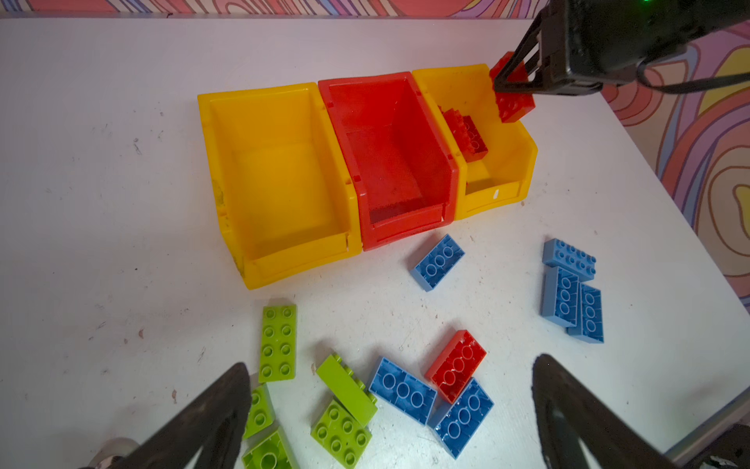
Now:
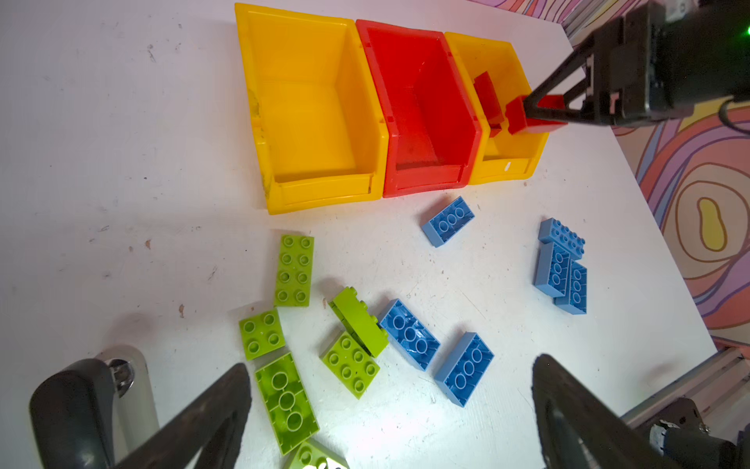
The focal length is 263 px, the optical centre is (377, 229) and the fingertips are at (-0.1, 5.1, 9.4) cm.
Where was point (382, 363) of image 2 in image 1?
[377, 426]
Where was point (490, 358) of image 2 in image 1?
[490, 406]
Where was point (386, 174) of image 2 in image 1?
[361, 230]
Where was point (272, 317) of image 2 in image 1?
[257, 397]
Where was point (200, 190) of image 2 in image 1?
[186, 272]
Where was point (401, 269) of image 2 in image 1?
[391, 320]
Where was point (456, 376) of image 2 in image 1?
[449, 424]
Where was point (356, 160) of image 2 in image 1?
[335, 213]
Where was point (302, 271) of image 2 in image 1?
[285, 342]
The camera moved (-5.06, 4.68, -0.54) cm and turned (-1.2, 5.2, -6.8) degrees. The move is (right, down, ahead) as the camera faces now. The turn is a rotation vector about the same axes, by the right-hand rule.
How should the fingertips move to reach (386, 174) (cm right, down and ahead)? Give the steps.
Match in image 1: (361, 230)
Lens distortion: small
With the camera's turn undone = (361, 230) rotated by (1.2, -5.2, 6.8) degrees = (337, 221)
Disparity in x = 337 − 386 = -49 px
Pixels from centre = 337 − 377 = -40 px
Depth = (focal length × move right − pixels from centre × move ahead) / disparity = (263 × (-5.06) − (-40) × (-0.54)) / (-49) = (-1330.78 − 21.6) / (-49) = -1352.38 / (-49) = 27.6 cm
Right of the camera ≈ 0.9 cm
Down from the camera ≈ -5.5 cm
From the fingertips = (right, down, depth) − fingertips = (0.9, -5.5, 27.6) − (-0.1, 5.1, 9.4) = (1.0, -10.6, 18.2) cm
Would the fingertips close on that exact spot? no
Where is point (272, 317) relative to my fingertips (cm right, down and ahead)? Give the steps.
Match in image 1: (257, 397)
Lens distortion: small
With the camera's turn undone = (257, 397) rotated by (1.2, -5.2, 6.8) degrees = (209, 380)
Disparity in x = 209 − 272 = -63 px
Pixels from centre = 209 − 377 = -168 px
Depth = (focal length × move right − pixels from centre × move ahead) / disparity = (263 × (-5.06) − (-168) × (-0.54)) / (-63) = (-1330.78 − 90.72) / (-63) = -1421.5 / (-63) = 22.6 cm
Right of the camera ≈ -9.1 cm
Down from the camera ≈ 7.1 cm
From the fingertips = (right, down, depth) − fingertips = (-9.1, 7.1, 22.6) − (-0.1, 5.1, 9.4) = (-9.0, 2.0, 13.2) cm
Would the fingertips close on that exact spot? no
